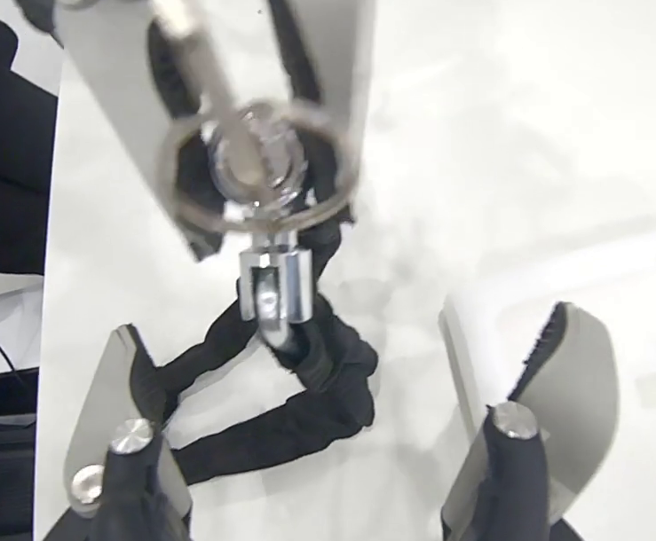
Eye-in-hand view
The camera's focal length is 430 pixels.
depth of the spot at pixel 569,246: 23 centimeters
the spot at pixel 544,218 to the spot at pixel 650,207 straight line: 6 centimeters
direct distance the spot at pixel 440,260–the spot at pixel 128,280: 21 centimeters
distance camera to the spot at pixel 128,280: 30 centimeters
